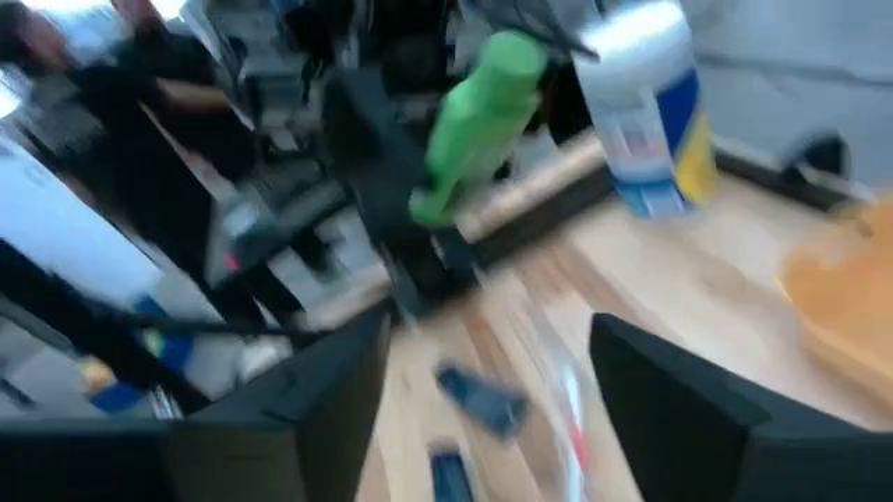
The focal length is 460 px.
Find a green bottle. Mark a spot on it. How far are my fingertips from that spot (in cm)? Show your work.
Where the fingertips would meet: at (491, 331), depth ~ 10.9 cm
Green bottle: at (491, 103), depth ~ 16.8 cm
Forward = object depth - fingertip depth = 16.8 - 10.9 = 5.9 cm
Right of the fingertips ~ 0.6 cm
Down from the fingertips ~ -7.4 cm
Straight-line distance = sqrt(forward**2 + right**2 + down**2) = sqrt(5.9**2 + 0.6**2 + (-7.4)**2) = 9.5 cm
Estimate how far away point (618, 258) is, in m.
0.517
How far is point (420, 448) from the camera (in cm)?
45.4
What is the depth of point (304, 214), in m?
0.964
